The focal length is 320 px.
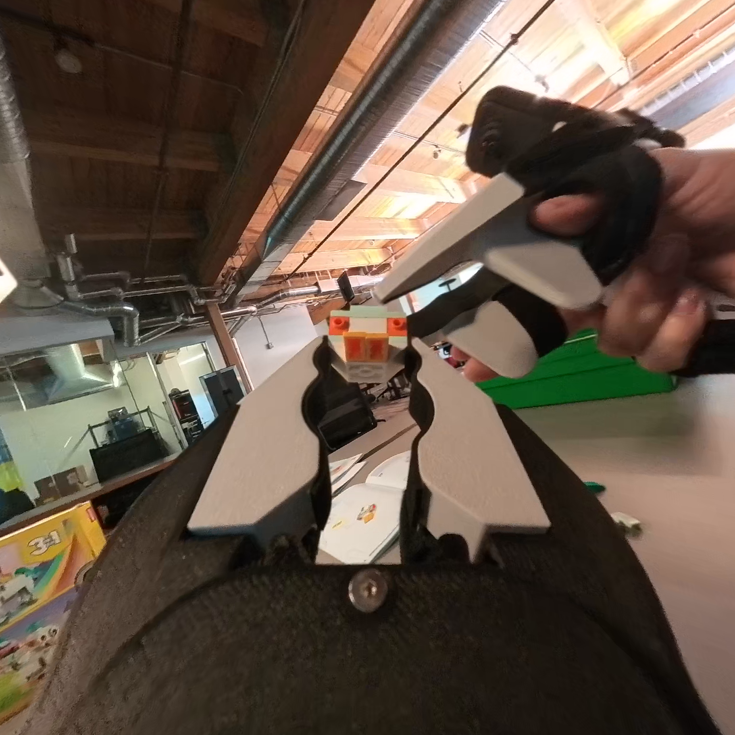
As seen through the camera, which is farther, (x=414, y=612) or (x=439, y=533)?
(x=439, y=533)

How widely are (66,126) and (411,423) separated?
136.69 inches

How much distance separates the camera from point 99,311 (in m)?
4.126

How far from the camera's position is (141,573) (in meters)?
0.056

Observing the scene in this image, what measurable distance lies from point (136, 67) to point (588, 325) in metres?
3.553

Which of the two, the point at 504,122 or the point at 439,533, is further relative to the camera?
the point at 504,122

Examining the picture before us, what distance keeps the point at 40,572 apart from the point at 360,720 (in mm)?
415

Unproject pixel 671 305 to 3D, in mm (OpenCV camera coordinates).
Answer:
(132, -27, 137)

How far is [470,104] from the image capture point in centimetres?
390.7

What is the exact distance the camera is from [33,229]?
2.691 metres

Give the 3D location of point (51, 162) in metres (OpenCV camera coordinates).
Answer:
(-2.700, -1.746, 2.820)

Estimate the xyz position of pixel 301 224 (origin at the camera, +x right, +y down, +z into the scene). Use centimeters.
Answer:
(-74.5, -160.8, 366.8)

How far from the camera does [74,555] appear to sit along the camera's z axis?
304mm

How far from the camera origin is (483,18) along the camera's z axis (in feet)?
6.606

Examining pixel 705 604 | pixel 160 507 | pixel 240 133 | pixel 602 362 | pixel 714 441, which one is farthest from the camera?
pixel 240 133

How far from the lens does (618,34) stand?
12.551 ft

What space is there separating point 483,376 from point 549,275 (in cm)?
7.9

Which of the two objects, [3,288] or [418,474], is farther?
[3,288]

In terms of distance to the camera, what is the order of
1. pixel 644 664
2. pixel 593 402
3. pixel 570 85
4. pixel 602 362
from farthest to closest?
pixel 570 85
pixel 593 402
pixel 602 362
pixel 644 664

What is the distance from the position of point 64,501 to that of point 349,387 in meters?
1.820

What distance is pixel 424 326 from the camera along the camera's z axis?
0.530 ft

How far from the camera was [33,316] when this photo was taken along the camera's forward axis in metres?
3.905

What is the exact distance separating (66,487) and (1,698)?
6.028 metres
